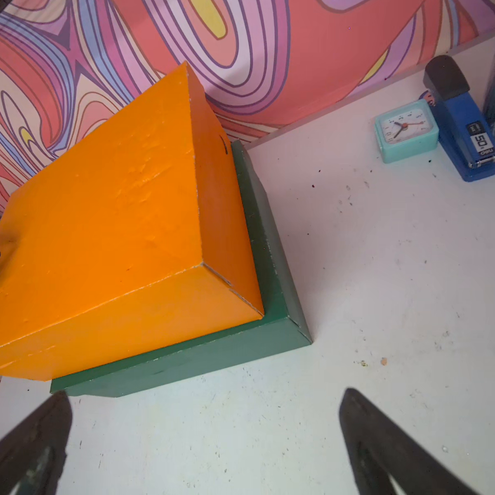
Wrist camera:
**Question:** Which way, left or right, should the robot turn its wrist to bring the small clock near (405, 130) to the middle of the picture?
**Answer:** right

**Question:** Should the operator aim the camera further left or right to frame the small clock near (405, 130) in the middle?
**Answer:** right

